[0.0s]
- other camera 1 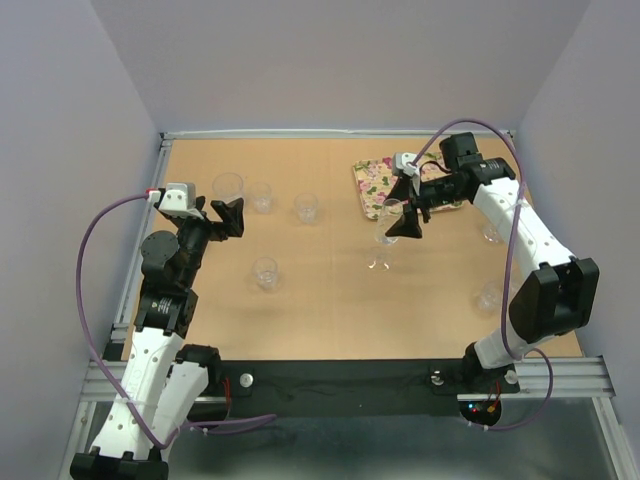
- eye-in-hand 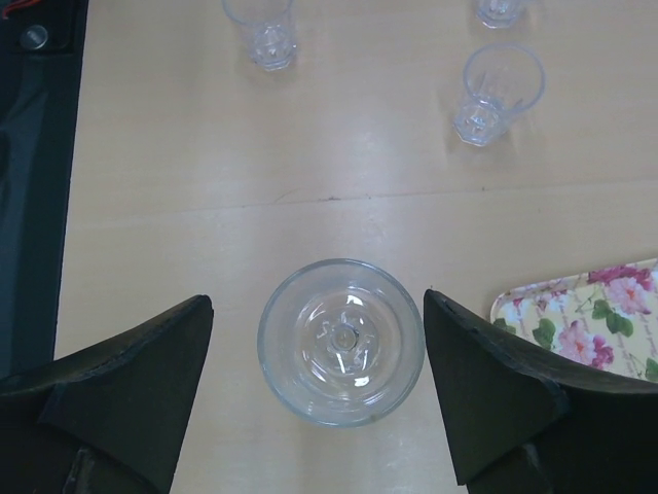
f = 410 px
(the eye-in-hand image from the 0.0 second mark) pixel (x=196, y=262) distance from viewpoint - 372 mm
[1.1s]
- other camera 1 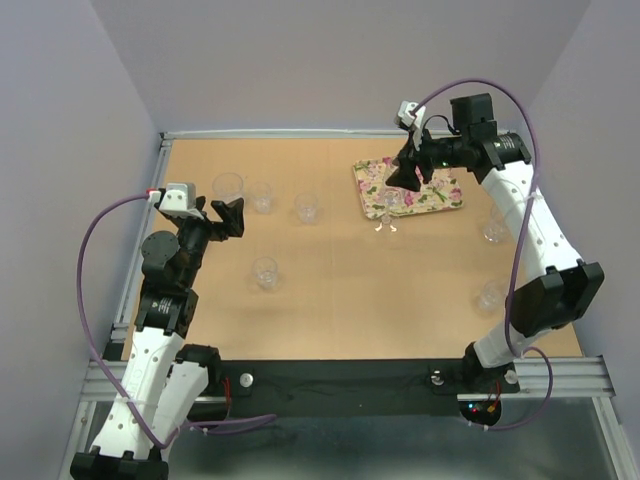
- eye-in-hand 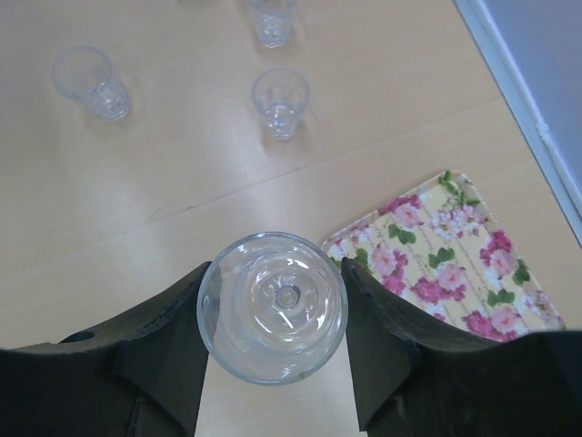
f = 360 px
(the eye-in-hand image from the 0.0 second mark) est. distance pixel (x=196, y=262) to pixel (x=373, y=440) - 218 mm
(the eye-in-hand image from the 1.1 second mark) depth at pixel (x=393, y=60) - 489 mm
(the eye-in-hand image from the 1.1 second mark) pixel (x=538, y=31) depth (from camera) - 450 mm
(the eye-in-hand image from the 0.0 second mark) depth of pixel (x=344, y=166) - 385 mm
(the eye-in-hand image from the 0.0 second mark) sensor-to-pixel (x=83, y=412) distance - 72 mm
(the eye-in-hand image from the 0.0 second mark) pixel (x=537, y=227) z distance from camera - 363 mm
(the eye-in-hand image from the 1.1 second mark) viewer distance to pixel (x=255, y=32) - 488 mm
